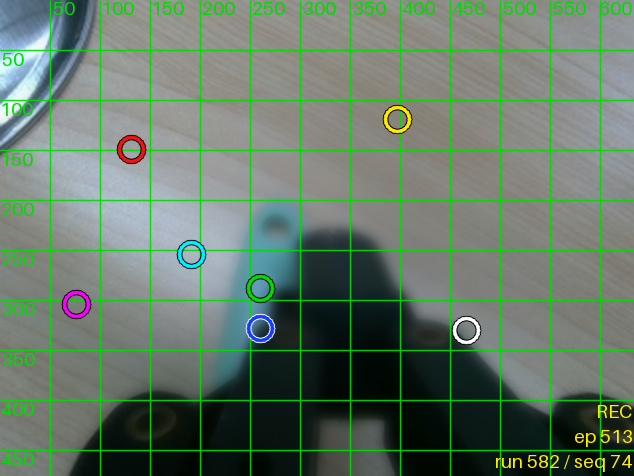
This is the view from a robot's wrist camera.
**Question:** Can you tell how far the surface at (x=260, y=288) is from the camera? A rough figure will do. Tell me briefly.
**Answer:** Maybe 93 mm.

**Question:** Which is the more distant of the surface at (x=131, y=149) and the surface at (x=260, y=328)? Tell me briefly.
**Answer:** The surface at (x=131, y=149) is farther.

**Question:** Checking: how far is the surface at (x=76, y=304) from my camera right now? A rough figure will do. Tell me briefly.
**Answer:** Maybe 109 mm.

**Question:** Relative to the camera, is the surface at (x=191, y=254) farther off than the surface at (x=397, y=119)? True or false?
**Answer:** false

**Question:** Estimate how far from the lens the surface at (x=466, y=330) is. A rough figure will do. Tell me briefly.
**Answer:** Estimated at 119 mm.

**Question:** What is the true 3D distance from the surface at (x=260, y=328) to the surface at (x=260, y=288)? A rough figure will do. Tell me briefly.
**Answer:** That's roughly 22 mm.

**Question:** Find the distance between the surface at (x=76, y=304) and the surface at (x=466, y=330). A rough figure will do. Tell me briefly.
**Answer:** ~104 mm

